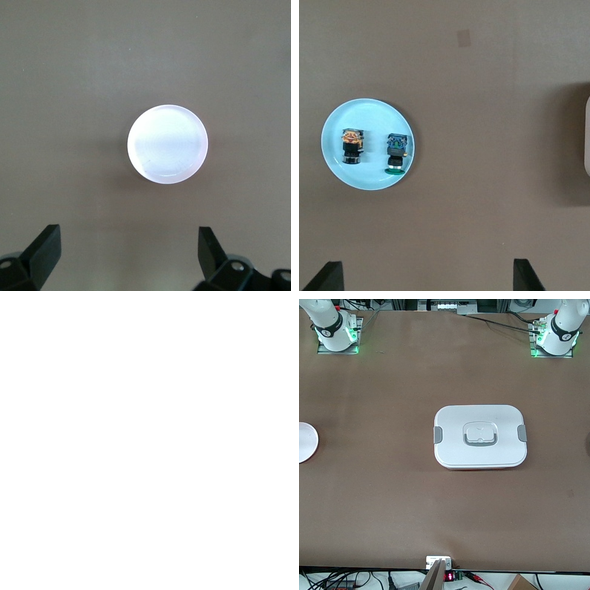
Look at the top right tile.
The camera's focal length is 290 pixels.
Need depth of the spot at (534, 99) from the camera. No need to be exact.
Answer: Roughly 22 inches.
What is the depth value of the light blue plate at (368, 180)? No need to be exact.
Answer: Roughly 24 inches.
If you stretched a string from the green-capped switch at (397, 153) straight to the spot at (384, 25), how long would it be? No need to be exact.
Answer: Roughly 9 inches.
